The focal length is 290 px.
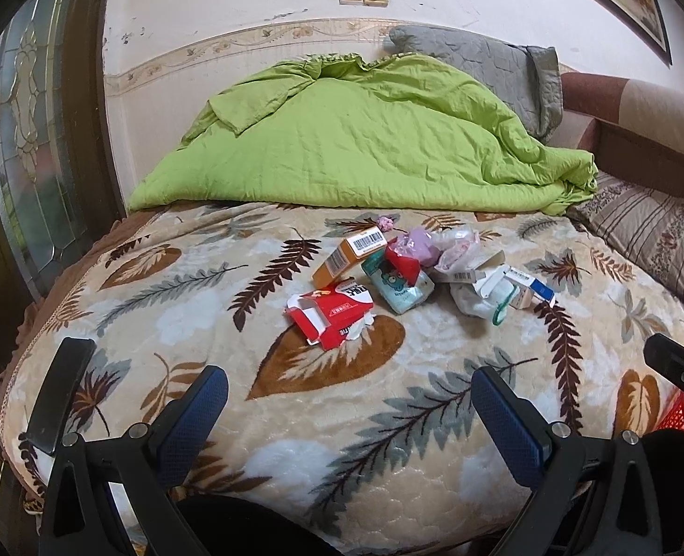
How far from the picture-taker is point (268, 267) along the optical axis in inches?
15.56

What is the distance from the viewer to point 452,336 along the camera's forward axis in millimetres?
284

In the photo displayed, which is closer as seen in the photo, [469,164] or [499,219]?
[499,219]

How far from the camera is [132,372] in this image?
0.230m

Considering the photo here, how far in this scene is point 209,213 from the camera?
60.3cm

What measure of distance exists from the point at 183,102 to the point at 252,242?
85.8 centimetres

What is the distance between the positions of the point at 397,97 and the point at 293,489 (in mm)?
910

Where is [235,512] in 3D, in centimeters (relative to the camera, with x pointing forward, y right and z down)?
(14.1, -7.6, 16.4)

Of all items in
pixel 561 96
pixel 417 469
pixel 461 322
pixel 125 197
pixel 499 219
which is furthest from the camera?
pixel 125 197

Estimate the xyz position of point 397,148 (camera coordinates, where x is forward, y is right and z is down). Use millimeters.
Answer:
(640, 134, -317)

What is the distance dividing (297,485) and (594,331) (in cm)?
38.4

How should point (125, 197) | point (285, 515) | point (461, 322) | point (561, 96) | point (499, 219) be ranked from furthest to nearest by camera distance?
point (125, 197), point (561, 96), point (499, 219), point (461, 322), point (285, 515)

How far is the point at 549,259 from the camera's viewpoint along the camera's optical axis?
425 mm

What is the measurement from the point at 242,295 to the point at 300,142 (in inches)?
17.28

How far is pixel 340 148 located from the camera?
0.625m

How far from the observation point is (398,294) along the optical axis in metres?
0.316

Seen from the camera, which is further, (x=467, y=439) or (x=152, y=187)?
(x=152, y=187)

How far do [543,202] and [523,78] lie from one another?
538 millimetres

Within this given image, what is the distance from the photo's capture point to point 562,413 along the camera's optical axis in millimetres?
186

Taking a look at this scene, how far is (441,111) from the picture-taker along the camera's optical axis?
2.307 feet

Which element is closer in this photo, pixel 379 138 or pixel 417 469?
pixel 417 469

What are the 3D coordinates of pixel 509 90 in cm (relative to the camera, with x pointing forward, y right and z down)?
(71.0, 57.3, -65.6)

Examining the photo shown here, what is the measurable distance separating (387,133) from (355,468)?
2.289ft
